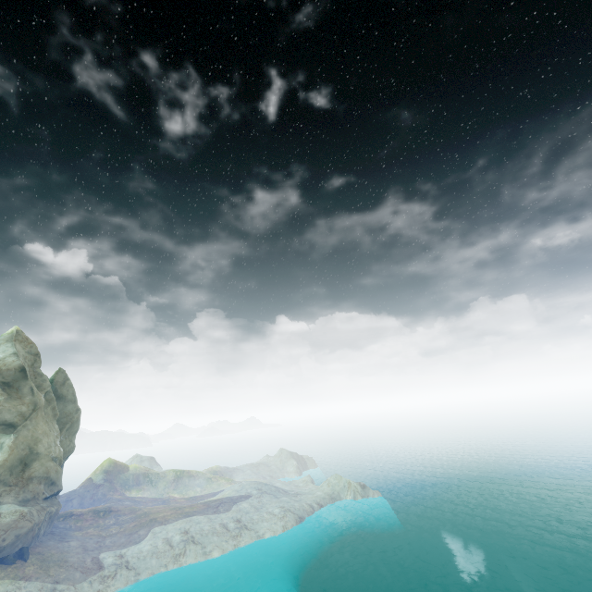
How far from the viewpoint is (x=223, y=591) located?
3266cm

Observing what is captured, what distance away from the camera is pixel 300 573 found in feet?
129

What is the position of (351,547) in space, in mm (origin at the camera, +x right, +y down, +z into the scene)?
(9233, 42130, 49656)

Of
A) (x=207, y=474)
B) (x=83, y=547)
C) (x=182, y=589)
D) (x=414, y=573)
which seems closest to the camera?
(x=182, y=589)

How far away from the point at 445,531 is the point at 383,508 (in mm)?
20301

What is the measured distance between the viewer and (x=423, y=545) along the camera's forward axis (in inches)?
1939

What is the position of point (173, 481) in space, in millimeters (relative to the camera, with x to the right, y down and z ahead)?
(-26862, 40648, 64875)

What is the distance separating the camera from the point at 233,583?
111 ft

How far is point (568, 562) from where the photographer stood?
45.7 metres

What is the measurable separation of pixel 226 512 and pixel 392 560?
2740 centimetres

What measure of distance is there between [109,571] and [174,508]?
15.1 m

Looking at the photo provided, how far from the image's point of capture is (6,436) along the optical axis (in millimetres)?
39250

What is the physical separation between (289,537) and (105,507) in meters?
30.8

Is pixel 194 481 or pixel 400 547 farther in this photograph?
pixel 194 481

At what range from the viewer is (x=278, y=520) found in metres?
45.2

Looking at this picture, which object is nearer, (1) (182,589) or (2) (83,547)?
(1) (182,589)

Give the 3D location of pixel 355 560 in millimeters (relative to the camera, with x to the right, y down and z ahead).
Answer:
(9694, 42909, 48094)

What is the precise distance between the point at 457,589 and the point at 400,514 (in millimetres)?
37272

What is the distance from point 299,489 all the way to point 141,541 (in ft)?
111

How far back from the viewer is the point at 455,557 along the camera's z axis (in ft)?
166

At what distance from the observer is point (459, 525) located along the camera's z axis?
63250mm

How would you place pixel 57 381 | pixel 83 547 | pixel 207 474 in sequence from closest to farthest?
pixel 83 547
pixel 57 381
pixel 207 474
